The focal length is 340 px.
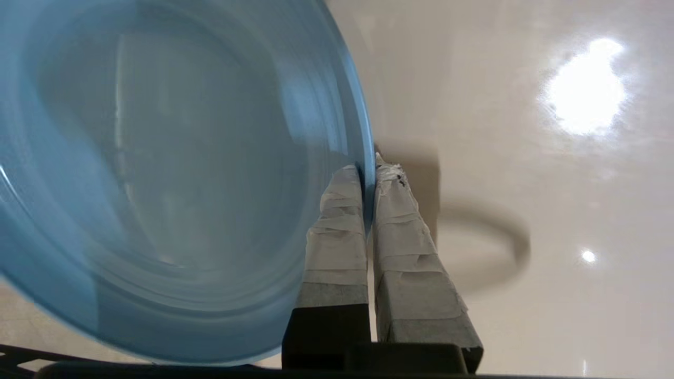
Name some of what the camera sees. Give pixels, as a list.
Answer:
- plate (158, 157)

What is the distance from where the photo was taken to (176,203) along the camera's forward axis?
0.694 feet

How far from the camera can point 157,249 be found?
21.5 cm
